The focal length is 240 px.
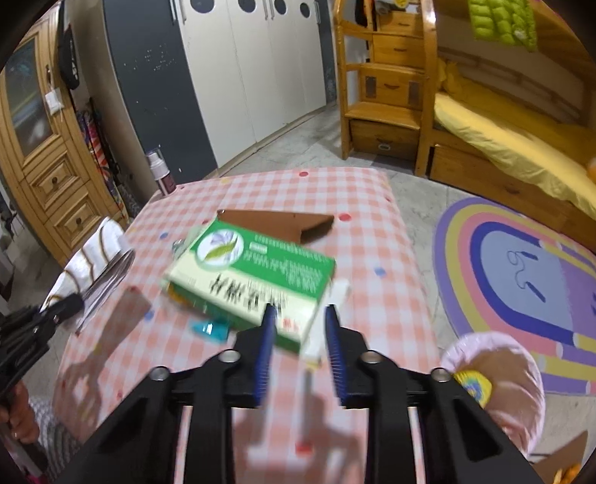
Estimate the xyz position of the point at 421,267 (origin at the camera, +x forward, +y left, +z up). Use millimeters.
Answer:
(722, -422, -82)

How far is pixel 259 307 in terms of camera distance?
17.9cm

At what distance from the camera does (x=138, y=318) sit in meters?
0.216

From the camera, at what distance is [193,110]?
0.997m

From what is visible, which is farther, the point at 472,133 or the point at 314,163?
the point at 314,163

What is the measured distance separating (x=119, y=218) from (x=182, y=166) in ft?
1.469

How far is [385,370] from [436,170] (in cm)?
126.2

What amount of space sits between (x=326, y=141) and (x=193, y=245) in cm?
154.1

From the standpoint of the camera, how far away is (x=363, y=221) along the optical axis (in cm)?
28.0

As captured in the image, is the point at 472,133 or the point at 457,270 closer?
the point at 457,270

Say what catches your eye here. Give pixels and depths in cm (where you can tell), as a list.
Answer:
- pink-lined bin (499,377)
- teal scrap (211,329): 20.0 cm
- yellow packet (472,384)
- bag (95,259)

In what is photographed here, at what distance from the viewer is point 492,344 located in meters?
0.265

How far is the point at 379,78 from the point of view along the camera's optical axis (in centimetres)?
113.1

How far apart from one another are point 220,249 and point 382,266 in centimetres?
16.2

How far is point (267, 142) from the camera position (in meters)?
1.621

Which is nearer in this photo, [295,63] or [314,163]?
[314,163]

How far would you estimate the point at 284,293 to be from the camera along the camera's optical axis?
18.6cm

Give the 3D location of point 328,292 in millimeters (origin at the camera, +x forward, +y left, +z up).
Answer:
(204, -27, -45)
